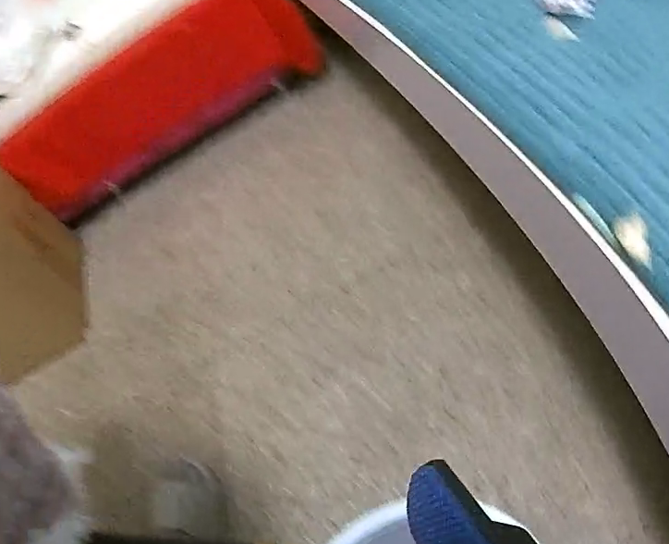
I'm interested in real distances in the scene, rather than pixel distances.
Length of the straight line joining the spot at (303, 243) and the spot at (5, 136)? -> 73.8 centimetres.
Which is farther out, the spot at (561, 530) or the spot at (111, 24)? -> The spot at (111, 24).
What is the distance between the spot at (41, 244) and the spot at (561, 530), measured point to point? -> 115.7 centimetres.
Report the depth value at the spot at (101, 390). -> 105.1 centimetres.
